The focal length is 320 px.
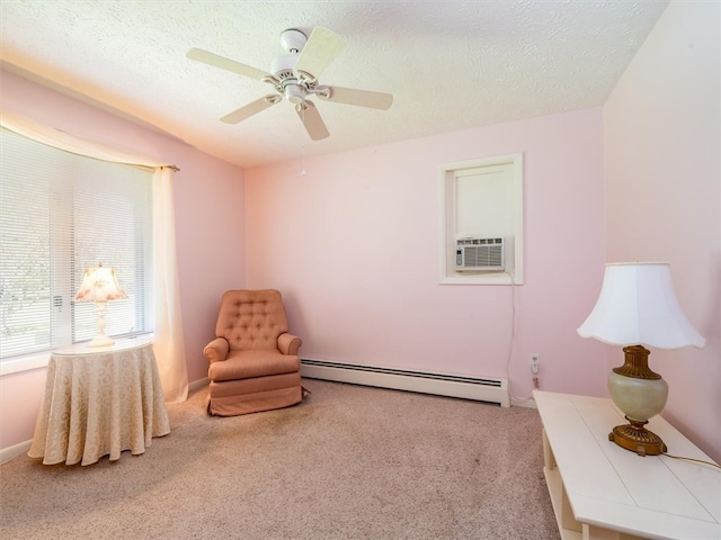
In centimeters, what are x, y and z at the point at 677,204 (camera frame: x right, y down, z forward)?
(144, -30, 144)

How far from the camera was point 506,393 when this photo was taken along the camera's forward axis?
8.55 feet

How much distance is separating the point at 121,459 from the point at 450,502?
6.21 feet

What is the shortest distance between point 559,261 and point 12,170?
3.88m

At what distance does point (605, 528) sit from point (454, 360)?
79.9 inches

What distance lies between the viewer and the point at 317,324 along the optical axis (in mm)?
3461

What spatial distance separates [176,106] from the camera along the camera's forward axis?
7.77ft

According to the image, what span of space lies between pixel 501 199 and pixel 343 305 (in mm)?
1824

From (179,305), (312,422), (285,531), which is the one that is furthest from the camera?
(179,305)

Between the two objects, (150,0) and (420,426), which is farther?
(420,426)

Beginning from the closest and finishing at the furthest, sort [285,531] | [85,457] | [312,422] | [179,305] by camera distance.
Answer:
[285,531], [85,457], [312,422], [179,305]

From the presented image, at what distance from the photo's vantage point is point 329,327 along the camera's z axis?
340 centimetres

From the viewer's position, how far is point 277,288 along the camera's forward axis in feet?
12.1

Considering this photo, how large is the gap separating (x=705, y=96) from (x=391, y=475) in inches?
87.2

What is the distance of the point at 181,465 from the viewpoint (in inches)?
72.7

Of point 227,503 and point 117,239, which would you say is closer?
point 227,503

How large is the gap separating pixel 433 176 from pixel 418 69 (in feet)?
3.60

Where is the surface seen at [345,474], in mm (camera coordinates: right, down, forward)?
(-84, 1129, 1759)

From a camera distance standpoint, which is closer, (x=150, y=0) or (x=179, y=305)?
(x=150, y=0)

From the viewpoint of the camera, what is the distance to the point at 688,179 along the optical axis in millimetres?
1356

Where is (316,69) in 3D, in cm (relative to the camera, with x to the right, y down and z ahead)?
(-20, -91, 144)

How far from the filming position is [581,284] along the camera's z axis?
97.9 inches

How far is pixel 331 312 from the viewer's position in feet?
11.1
